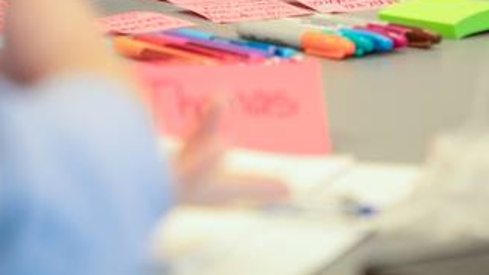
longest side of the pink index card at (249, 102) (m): 0.122
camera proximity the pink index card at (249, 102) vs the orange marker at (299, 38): pink index card
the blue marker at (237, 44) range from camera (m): 1.462
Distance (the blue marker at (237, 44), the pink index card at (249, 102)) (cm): 16.2
